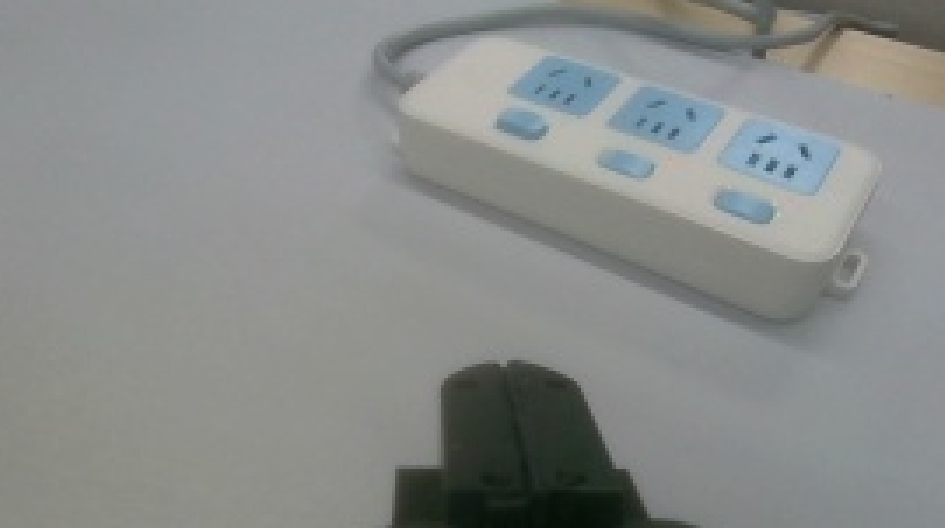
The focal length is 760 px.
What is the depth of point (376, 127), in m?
0.33
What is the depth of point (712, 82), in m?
0.35
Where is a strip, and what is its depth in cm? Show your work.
Position in the image: (631, 148)
Endpoints: (417, 84), (846, 245)
Apparent size = sqrt((846 - 417)^2 + (245 - 84)^2) = 458 px
True size: about 16.5 cm
Depth = focal length * true size / apparent size = 760 * 16.5 / 458 = 27.4 cm
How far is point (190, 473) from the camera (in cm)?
22.1
